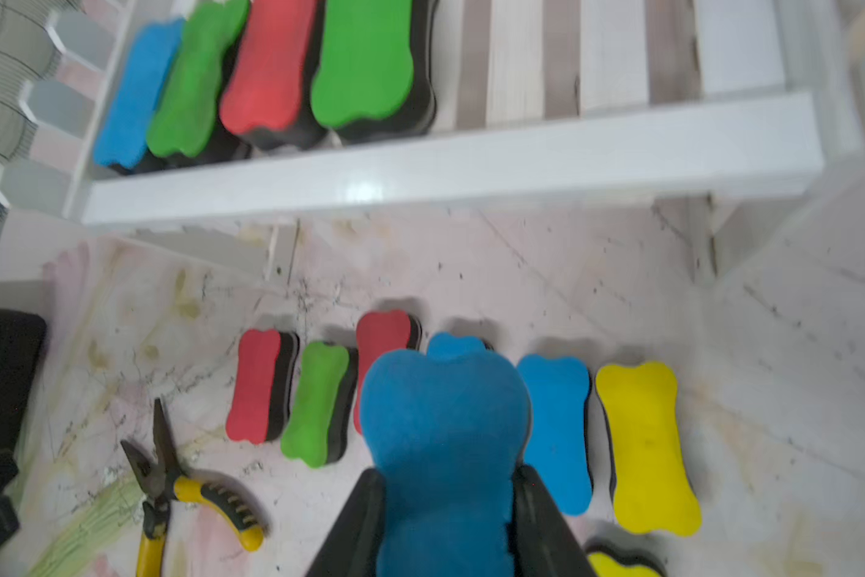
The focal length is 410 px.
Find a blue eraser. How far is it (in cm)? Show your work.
Location: (120, 148)
Edges: (116, 164), (163, 23)
Size in the image = sqrt((163 - 116)**2 + (164 - 23)**2) = 149 px
Actual size ~ 6.7 cm
Distance from the camera = focal length * actual size / size in the image = 410 * 6.7 / 149 = 18.4 cm
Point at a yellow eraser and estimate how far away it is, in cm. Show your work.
Location: (655, 503)
Edges: (612, 456), (680, 445)
Size in the image = sqrt((680 - 612)**2 + (456 - 445)**2) = 69 px
Actual size ~ 3.1 cm
Distance from the camera = focal length * actual size / size in the image = 410 * 3.1 / 69 = 18.4 cm
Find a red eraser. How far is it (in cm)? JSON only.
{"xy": [267, 350], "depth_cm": 28.9}
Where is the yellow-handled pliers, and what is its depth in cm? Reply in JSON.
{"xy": [161, 478], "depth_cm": 30.6}
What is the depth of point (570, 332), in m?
0.24
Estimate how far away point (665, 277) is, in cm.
22.8
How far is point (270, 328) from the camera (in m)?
0.32
